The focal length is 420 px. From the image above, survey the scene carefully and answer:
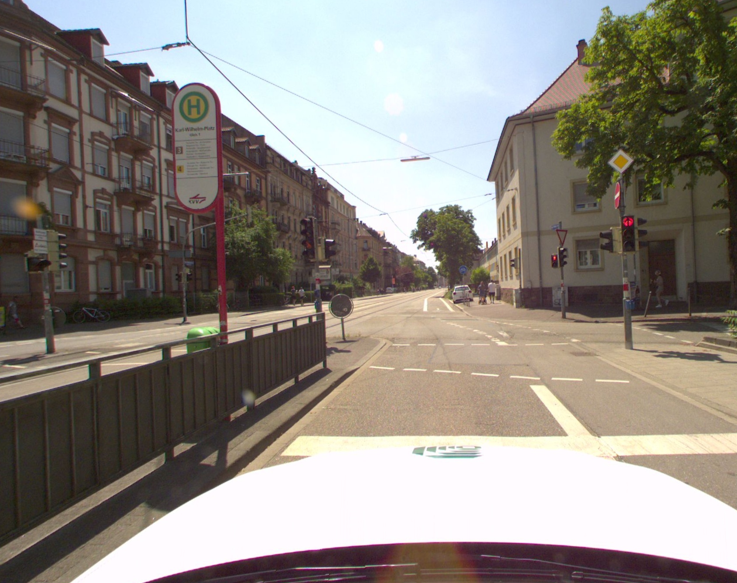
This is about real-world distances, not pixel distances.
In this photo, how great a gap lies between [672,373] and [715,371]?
662mm

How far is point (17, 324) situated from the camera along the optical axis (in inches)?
966

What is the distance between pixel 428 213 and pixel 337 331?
2032 inches

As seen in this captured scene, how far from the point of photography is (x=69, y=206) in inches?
1104

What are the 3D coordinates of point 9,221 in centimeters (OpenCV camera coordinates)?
(-1802, -358, 2534)

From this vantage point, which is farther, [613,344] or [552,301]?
[552,301]

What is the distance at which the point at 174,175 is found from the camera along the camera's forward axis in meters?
5.08

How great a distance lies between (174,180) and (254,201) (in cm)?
4716

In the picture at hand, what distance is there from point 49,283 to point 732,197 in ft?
109

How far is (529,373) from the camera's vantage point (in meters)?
7.05

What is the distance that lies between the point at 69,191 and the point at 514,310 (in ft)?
86.7

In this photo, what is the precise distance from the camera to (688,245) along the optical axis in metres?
17.5

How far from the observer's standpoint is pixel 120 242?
31.6 meters

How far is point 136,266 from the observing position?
33.1 m

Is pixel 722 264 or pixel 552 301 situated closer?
pixel 722 264

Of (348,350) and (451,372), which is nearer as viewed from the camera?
(451,372)

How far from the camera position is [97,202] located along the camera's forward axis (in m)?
30.1

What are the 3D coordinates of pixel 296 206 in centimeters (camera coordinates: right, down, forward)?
(-965, -1207, 6358)

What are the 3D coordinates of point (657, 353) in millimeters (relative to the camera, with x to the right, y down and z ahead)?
(6052, 1293, 7925)

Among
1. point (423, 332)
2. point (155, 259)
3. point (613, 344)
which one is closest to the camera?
point (613, 344)

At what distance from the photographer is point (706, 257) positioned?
17.0 metres

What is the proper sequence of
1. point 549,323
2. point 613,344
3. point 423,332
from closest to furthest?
point 613,344
point 423,332
point 549,323

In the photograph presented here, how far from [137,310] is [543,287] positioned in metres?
24.5
